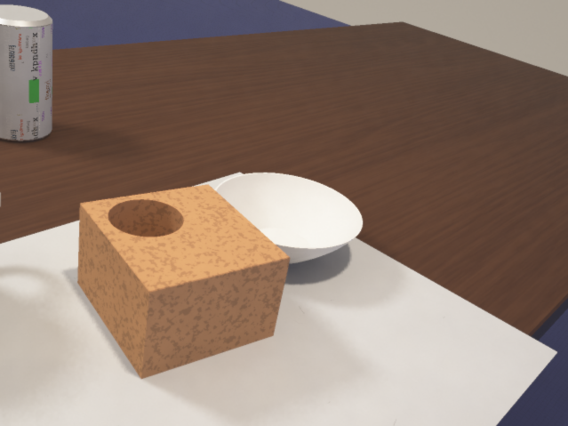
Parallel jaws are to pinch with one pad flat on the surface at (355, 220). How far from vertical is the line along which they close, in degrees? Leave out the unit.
58
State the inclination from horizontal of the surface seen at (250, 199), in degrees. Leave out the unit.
46
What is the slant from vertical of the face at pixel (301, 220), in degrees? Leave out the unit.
48
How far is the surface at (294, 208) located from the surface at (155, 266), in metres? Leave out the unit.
0.225
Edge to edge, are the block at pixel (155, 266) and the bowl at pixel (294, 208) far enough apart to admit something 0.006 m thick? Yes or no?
yes
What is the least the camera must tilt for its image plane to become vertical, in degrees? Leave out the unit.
28
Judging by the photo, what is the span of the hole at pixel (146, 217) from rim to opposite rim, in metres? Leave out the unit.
0.050
